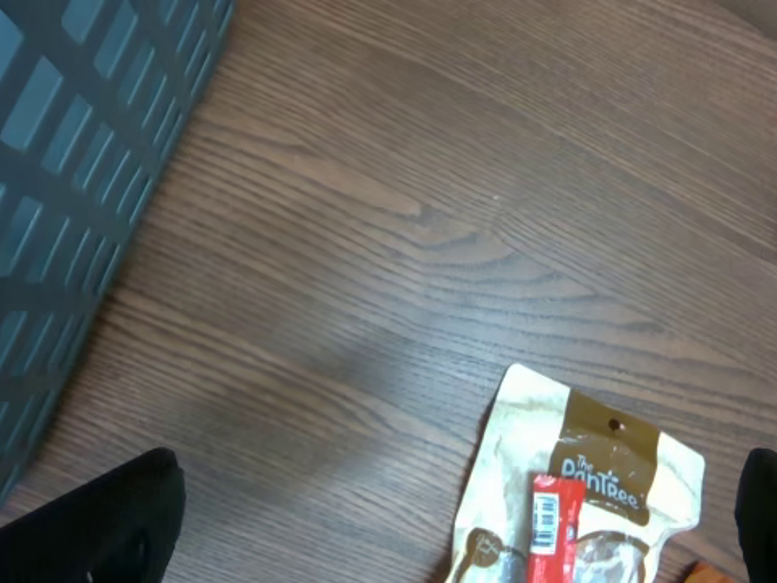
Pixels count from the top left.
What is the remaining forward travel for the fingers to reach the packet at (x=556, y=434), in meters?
Still 0.182 meters.
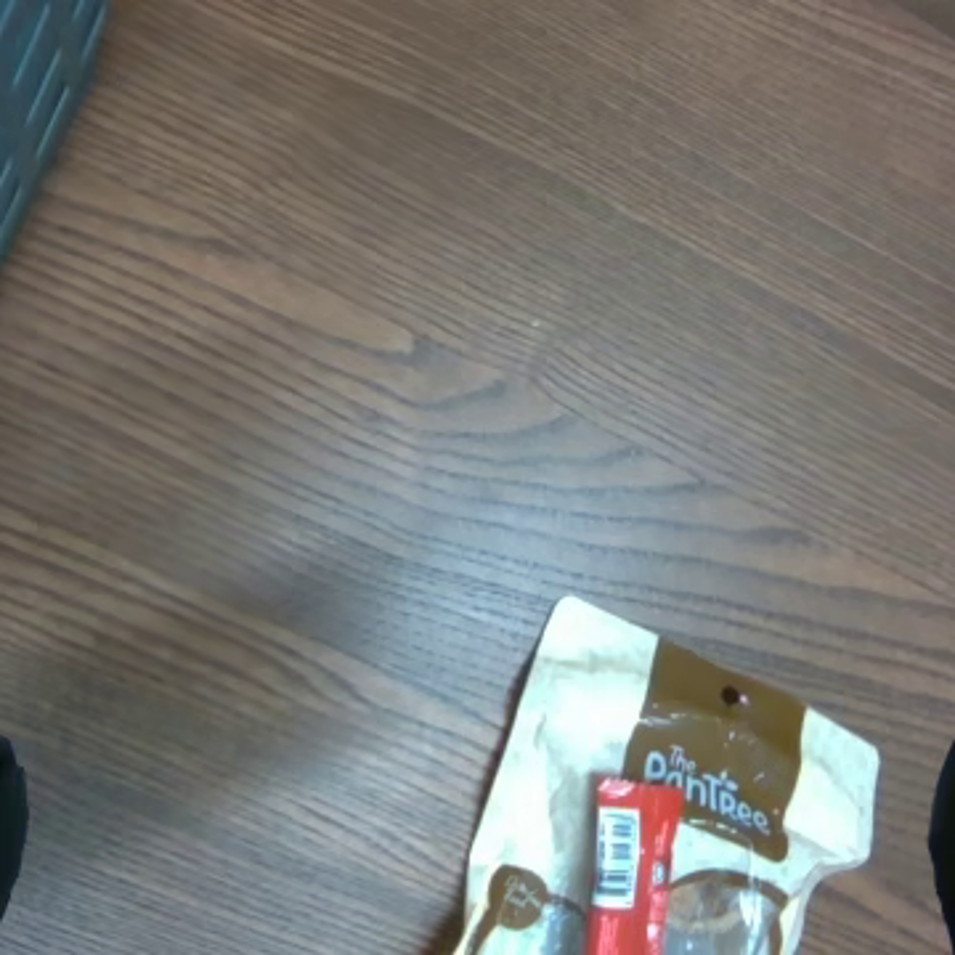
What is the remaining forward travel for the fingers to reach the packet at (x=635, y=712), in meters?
Still 0.182 meters.
